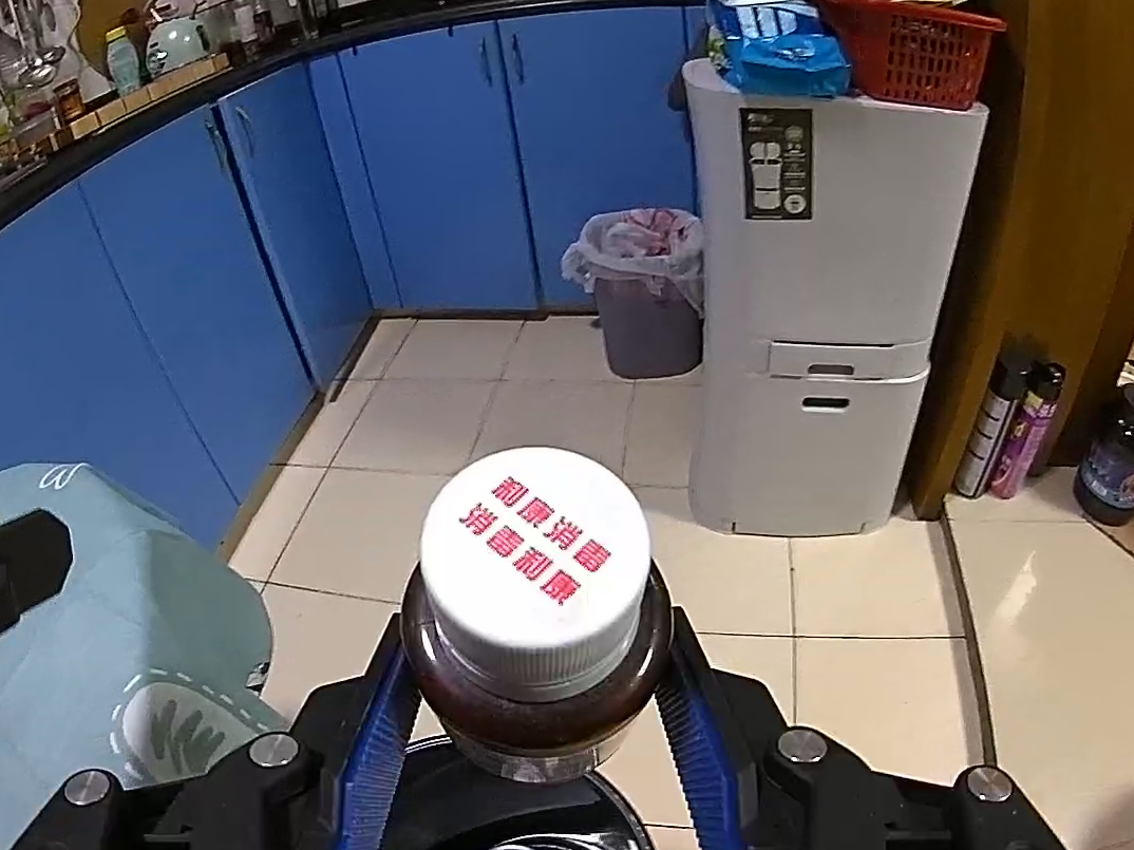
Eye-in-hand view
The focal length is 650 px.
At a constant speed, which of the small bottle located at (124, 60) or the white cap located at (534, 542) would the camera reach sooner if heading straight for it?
the white cap
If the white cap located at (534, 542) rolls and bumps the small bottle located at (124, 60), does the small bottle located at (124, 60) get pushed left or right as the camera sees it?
left
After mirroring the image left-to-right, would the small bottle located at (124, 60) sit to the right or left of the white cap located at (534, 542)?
right
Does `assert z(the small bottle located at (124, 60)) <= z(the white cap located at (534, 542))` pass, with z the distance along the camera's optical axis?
no
